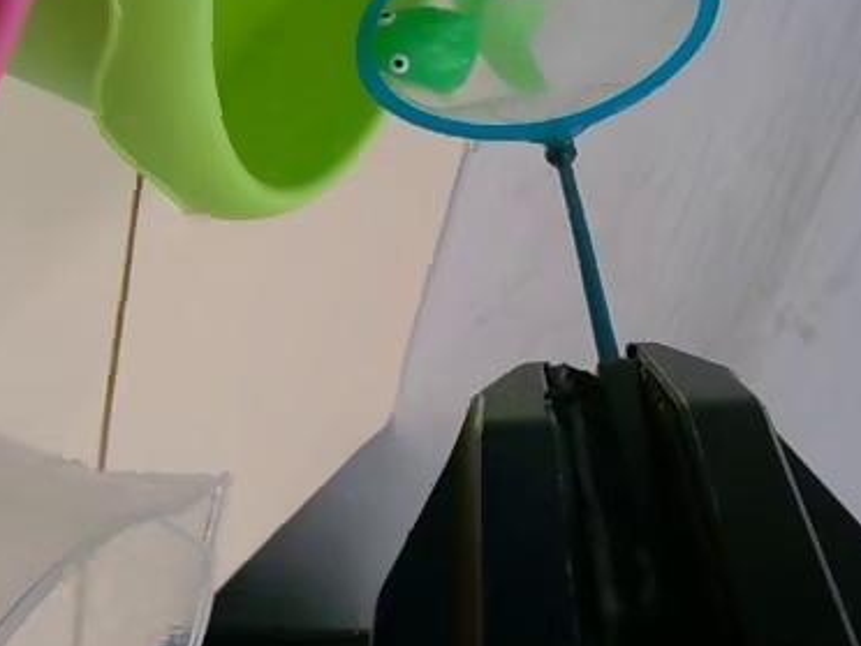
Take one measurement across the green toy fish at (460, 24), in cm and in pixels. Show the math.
Real size ≈ 3.5 cm
Edges: (377, 27), (539, 22)
Size in pixels = sqrt((539 - 377)^2 + (27 - 22)^2) = 162 px
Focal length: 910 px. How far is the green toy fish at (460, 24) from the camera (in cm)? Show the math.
Distance = focal length * real size / size in pixels = 910 * 3.5 / 162 = 19.7 cm
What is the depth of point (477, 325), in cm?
70.6
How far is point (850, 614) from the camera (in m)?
0.060
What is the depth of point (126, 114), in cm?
16.9
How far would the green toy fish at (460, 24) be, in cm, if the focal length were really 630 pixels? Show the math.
Distance = focal length * real size / size in pixels = 630 * 3.5 / 162 = 13.6 cm
